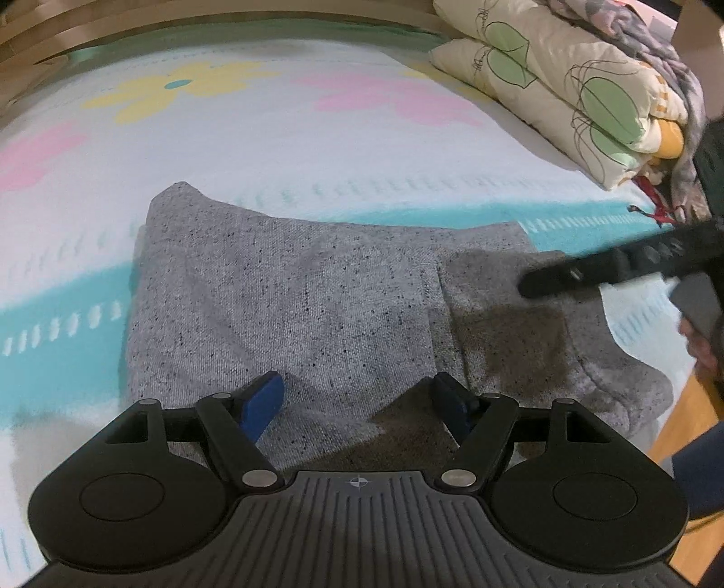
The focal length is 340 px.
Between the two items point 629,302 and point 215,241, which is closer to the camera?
point 215,241

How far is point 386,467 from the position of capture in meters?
0.128

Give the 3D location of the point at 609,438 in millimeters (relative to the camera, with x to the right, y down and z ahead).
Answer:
(64, 35, 65)

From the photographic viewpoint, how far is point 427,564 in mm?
40

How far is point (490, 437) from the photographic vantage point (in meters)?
0.076

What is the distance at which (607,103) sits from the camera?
369mm

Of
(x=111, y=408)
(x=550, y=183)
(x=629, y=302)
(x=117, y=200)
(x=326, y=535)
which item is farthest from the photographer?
(x=550, y=183)

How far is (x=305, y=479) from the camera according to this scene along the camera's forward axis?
6.1 cm

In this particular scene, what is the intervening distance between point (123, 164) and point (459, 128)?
0.448 m

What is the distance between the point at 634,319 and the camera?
0.286 m

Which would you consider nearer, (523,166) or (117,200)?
(117,200)

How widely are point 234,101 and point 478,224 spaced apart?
0.364 meters

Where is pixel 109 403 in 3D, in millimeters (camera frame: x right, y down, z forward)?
(-146, 57, 145)

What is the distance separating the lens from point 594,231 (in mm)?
359

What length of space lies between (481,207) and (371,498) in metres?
0.316

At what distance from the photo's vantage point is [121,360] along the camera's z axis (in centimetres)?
16.1

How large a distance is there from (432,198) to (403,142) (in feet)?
0.372
